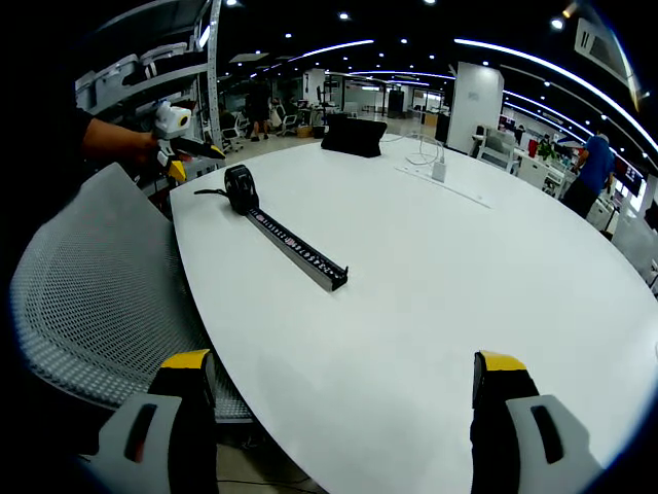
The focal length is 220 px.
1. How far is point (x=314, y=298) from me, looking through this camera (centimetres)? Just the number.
24.0
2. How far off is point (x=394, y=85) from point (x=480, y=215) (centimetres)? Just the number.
685.1
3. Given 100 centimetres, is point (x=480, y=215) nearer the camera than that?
Yes.
